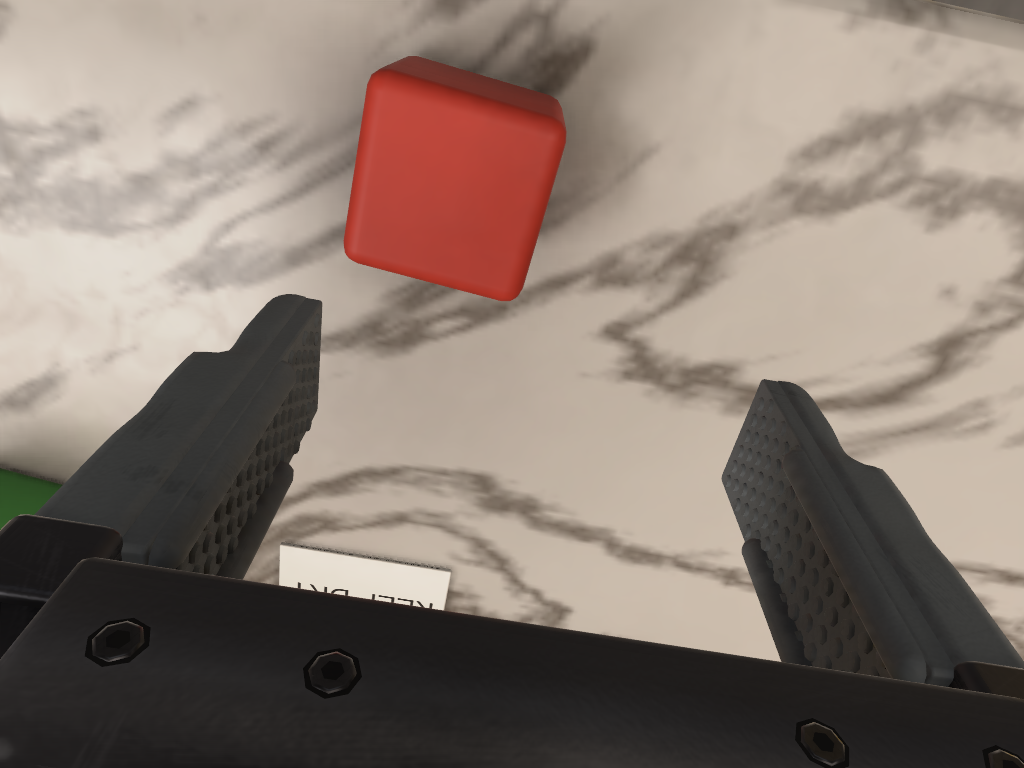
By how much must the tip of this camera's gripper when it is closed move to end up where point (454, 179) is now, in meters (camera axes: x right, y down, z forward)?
(-0.022, -0.063, 0.052)

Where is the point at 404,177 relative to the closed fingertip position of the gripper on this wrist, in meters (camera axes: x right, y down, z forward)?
(-0.037, -0.064, 0.052)

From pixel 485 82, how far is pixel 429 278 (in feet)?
0.221

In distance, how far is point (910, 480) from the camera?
0.325 metres

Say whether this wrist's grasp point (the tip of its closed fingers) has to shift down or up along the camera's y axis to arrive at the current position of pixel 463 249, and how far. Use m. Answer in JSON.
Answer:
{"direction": "up", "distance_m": 0.044}

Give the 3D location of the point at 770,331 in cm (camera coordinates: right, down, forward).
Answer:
(10.9, -2.2, 29.1)

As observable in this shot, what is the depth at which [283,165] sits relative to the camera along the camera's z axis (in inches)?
10.39

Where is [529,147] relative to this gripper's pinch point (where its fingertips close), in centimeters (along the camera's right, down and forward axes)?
(0.0, -7.1, 4.6)

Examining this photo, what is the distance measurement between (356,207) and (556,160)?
0.062 metres

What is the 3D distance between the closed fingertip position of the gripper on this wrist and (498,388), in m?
0.156

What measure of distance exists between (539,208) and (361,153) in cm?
5.5

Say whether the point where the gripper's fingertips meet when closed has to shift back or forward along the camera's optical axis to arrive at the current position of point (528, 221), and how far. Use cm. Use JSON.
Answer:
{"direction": "forward", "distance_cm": 5.7}

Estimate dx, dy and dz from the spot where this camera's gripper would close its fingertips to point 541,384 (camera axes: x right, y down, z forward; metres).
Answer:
(0.008, -0.002, 0.154)

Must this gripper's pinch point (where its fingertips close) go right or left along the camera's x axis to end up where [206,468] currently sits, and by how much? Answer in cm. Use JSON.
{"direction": "left", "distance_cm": 4.6}

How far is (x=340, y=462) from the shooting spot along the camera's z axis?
0.332 meters

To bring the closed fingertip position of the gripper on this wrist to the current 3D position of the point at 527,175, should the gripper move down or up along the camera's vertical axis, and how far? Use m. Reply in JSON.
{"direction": "up", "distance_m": 0.064}

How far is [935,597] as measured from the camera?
0.095 meters

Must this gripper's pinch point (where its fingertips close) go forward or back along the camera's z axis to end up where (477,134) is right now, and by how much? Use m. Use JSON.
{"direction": "forward", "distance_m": 0.045}

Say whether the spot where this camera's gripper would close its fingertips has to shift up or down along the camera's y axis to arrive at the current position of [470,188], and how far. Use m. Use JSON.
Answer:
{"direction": "up", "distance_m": 0.061}

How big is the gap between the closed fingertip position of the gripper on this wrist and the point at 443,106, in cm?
9.5
